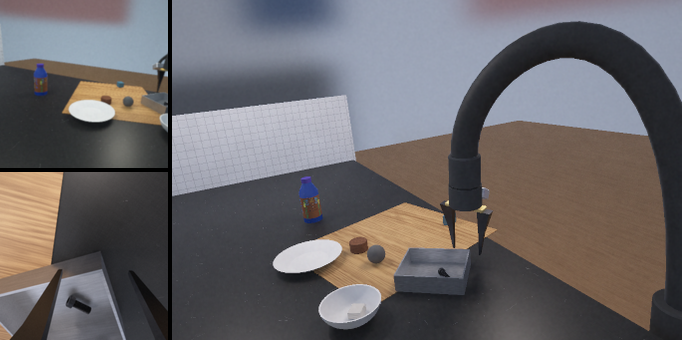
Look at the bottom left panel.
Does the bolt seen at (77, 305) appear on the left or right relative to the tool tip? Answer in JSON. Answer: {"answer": "left"}
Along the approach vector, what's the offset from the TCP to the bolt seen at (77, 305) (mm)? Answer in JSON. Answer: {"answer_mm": 18}
